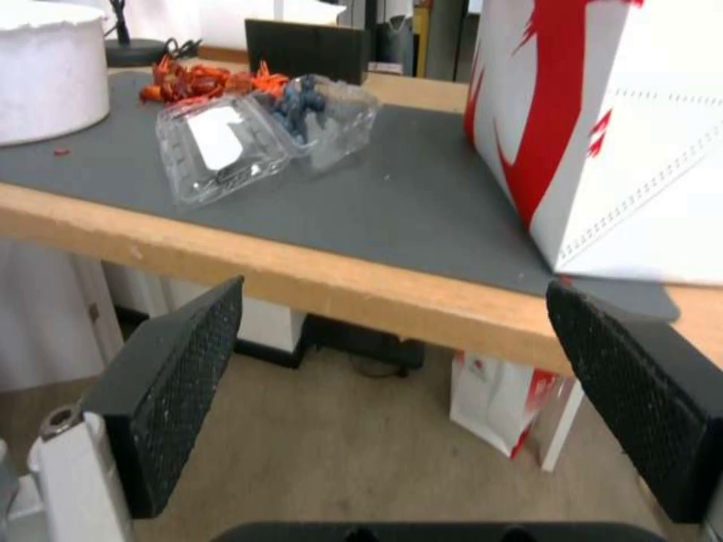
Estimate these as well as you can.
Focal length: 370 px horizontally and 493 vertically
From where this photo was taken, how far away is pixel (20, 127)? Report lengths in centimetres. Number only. 39.5
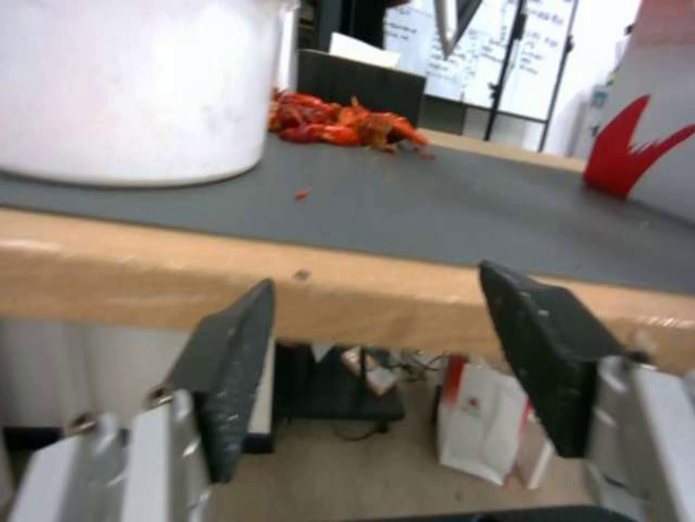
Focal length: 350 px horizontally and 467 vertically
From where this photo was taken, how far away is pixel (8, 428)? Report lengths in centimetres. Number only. 92.3
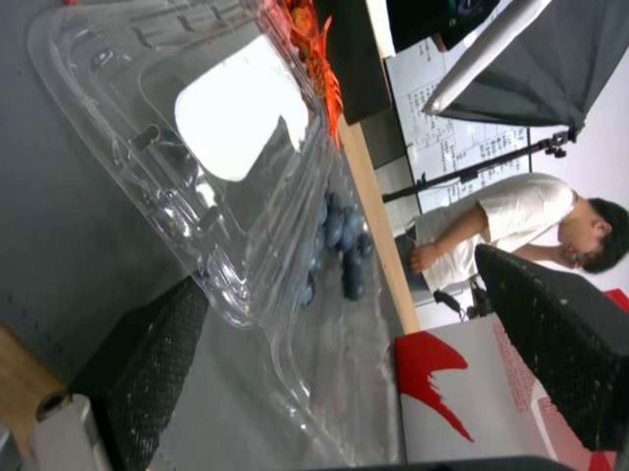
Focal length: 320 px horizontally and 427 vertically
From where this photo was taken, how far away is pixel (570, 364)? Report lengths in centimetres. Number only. 7.6
